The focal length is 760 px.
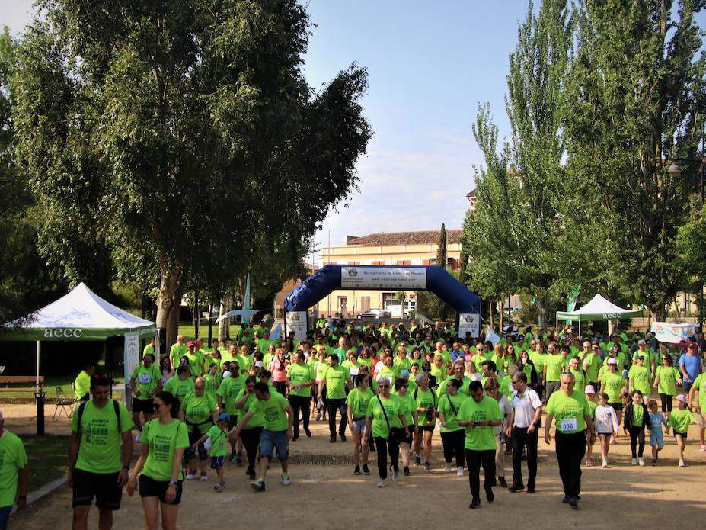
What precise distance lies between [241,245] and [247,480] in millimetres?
13756

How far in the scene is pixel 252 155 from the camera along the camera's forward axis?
75.2 feet

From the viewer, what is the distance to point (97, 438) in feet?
23.6

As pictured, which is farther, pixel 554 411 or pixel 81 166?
pixel 81 166

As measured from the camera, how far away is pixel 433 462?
43.7 ft

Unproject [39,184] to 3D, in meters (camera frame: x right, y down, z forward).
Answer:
(-9.50, -2.43, 22.86)

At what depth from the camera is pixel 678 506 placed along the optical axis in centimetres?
1008

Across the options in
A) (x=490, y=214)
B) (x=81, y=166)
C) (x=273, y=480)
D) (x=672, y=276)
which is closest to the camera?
(x=273, y=480)

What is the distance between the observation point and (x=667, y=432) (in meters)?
16.9

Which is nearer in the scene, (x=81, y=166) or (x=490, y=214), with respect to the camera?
(x=81, y=166)

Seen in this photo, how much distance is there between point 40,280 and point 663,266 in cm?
2530

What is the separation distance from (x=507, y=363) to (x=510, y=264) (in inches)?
963

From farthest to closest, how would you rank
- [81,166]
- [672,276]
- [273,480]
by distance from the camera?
[672,276]
[81,166]
[273,480]

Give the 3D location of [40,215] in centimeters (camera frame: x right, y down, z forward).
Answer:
(-1039, -165, 2511)

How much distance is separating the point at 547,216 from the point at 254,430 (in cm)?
3096

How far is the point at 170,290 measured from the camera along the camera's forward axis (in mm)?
25876

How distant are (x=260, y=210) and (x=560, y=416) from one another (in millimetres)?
17027

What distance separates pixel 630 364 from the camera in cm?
1763

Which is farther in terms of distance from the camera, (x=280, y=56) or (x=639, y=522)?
(x=280, y=56)

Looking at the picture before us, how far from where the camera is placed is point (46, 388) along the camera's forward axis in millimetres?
23928

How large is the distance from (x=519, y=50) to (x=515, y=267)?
11.6 metres

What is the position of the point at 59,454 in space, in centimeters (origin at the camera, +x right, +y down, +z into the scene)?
(-512, 329, 1332)

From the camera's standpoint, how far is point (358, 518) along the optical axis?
938 cm
